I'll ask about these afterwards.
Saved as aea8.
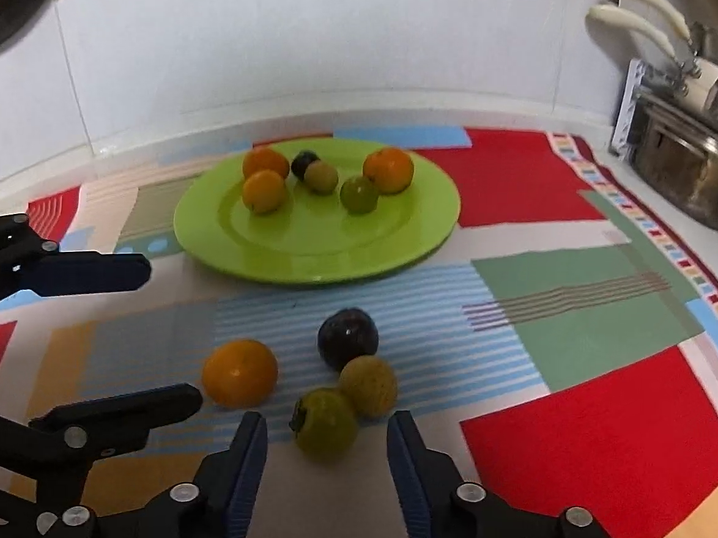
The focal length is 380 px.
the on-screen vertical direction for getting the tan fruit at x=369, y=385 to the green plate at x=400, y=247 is up
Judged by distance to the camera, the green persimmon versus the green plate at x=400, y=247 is closer.
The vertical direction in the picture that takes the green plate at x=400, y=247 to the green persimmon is down.
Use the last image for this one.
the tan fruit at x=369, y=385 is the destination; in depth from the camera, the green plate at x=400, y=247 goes closer
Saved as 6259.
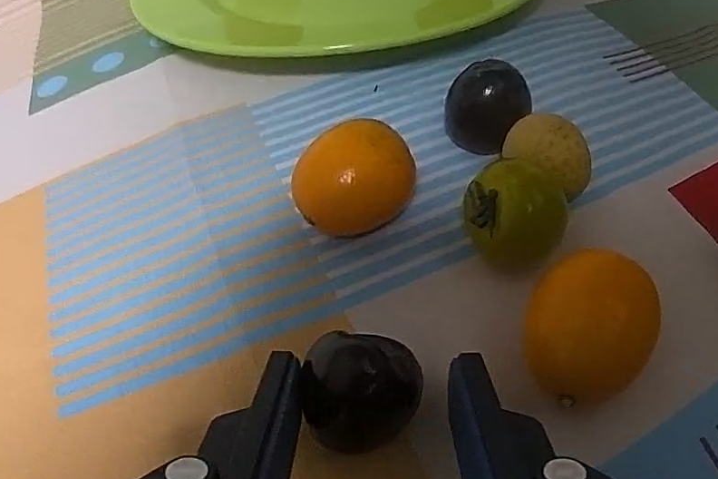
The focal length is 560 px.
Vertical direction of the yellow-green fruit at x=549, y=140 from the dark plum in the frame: up
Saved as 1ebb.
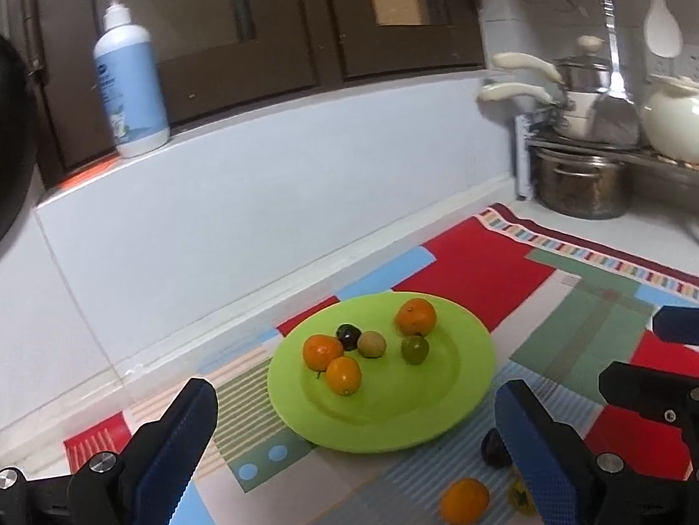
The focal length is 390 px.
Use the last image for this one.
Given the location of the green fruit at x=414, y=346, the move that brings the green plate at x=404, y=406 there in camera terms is 1.3 centimetres to the right, 4.8 centimetres up and 3.4 centimetres forward.
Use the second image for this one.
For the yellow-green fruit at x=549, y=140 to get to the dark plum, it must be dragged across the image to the left.
